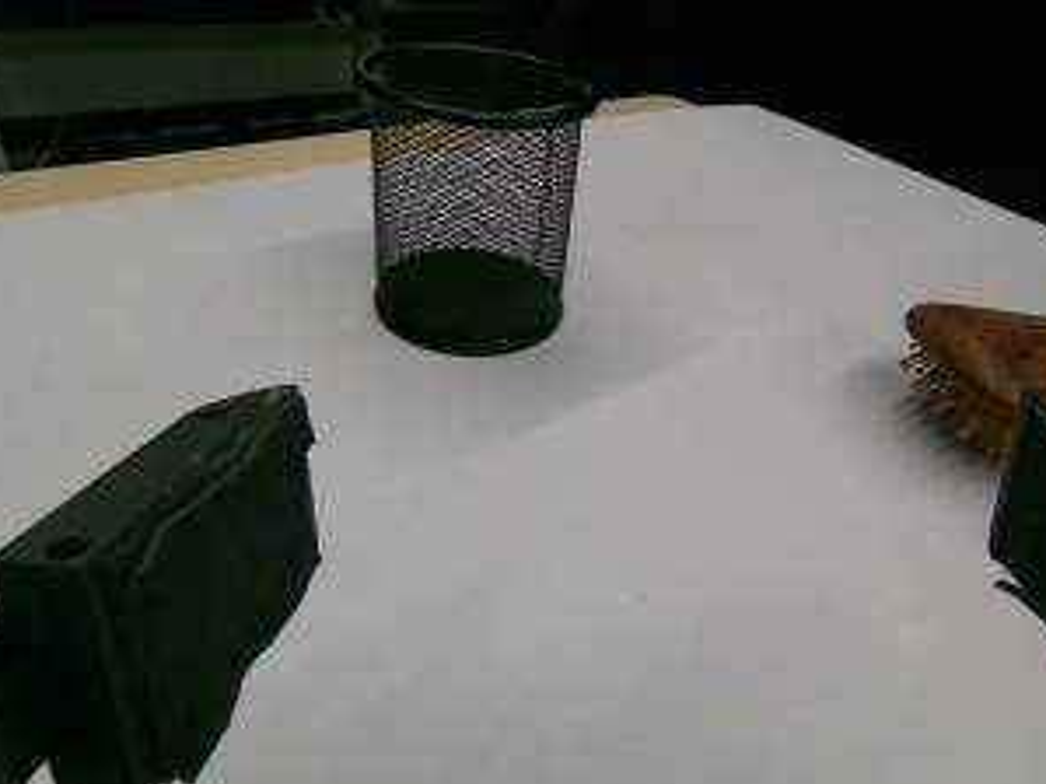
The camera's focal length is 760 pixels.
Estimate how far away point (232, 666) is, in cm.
7.4
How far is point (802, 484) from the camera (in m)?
0.279
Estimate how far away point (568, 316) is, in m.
0.347
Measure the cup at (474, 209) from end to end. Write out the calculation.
Actual span: about 12.8 cm
Edge pixels: (474, 47), (474, 355)
Span in the image = 355 - 47 = 308 px
